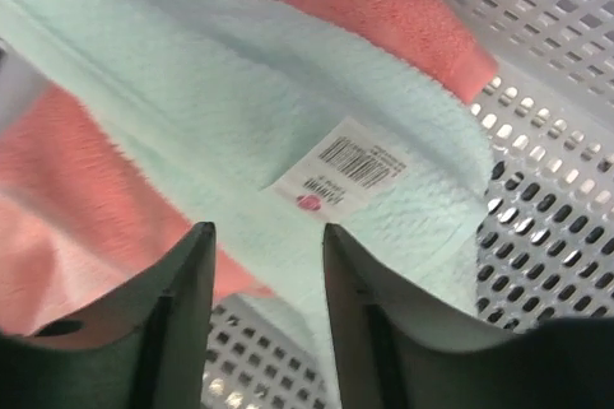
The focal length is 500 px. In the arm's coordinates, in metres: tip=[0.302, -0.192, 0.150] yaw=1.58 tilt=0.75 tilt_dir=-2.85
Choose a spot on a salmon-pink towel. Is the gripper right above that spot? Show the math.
Salmon-pink towel: pixel (27, 229)
Where the gripper would land: (330, 169)
Gap right in the image ≈ -0.117 m
Gap up in the image ≈ -0.016 m
Image right, in the arm's axes = (cos(yaw), sin(yaw)) = (cos(1.58), sin(1.58)) = (-0.009, 1.000)
Image up, in the arm's axes = (-sin(yaw), cos(yaw)) = (-1.000, -0.009)
Move = gap right · image right + gap up · image up = -0.117 · (-0.009, 1.000) + (-0.016) · (-1.000, -0.009) = (0.017, -0.117) m
Goal = tip + move = (0.302, -0.192) + (0.017, -0.117) = (0.319, -0.309) m
Distance to move = √(0.017² + (-0.117)²) = 0.118 m
Lined up (within 0.02 m)? 0.118 ≥ 0.02, so no
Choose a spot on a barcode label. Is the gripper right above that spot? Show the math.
Barcode label: pixel (345, 172)
Where the gripper would land: (330, 169)
Gap right in the image ≈ 0.018 m
Gap up in the image ≈ 0.013 m
Image right, in the arm's axes = (cos(yaw), sin(yaw)) = (cos(1.58), sin(1.58)) = (-0.009, 1.000)
Image up, in the arm's axes = (-sin(yaw), cos(yaw)) = (-1.000, -0.009)
Move = gap right · image right + gap up · image up = 0.018 · (-0.009, 1.000) + 0.013 · (-1.000, -0.009) = (-0.013, 0.018) m
Goal = tip + move = (0.302, -0.192) + (-0.013, 0.018) = (0.289, -0.174) m
Distance to move = √((-0.013)² + 0.018²) = 0.022 m
Lined up (within 0.02 m)? 0.022 ≥ 0.02, so no
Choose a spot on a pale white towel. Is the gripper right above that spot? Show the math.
Pale white towel: pixel (205, 102)
Where the gripper would land: (330, 169)
Gap right in the image ≈ -0.034 m
Gap up in the image ≈ 0.038 m
Image right, in the arm's axes = (cos(yaw), sin(yaw)) = (cos(1.58), sin(1.58)) = (-0.009, 1.000)
Image up, in the arm's axes = (-sin(yaw), cos(yaw)) = (-1.000, -0.009)
Move = gap right · image right + gap up · image up = -0.034 · (-0.009, 1.000) + 0.038 · (-1.000, -0.009) = (-0.038, -0.034) m
Goal = tip + move = (0.302, -0.192) + (-0.038, -0.034) = (0.264, -0.226) m
Distance to move = √((-0.038)² + (-0.034)²) = 0.051 m
Lined up (within 0.02 m)? 0.051 ≥ 0.02, so no
